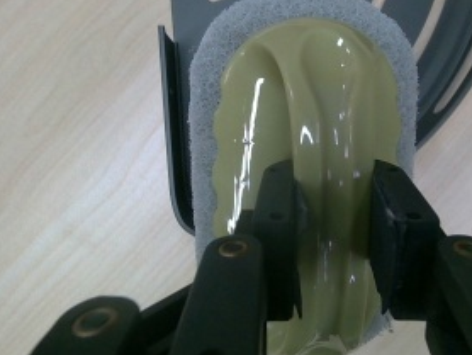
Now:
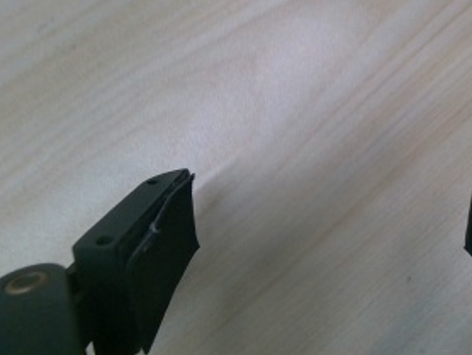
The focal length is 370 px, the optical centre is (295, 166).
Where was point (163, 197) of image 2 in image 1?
on the gripper
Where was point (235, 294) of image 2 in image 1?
out of view
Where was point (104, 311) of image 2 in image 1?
on the gripper
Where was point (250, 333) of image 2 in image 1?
out of view
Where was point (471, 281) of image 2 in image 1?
out of view
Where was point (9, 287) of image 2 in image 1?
on the gripper
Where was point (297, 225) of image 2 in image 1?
out of view
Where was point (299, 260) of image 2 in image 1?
out of view
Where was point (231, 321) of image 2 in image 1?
out of view
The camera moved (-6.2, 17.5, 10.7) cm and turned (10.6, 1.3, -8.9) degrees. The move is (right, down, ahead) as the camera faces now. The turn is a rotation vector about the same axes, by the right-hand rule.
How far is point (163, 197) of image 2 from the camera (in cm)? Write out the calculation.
In image 1: it moves with the camera, so can't triangulate
Depth by eye ≈ 8.1 cm
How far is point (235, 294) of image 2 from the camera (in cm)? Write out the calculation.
In image 1: out of view, so can't triangulate
Depth by eye ≈ 12.1 cm
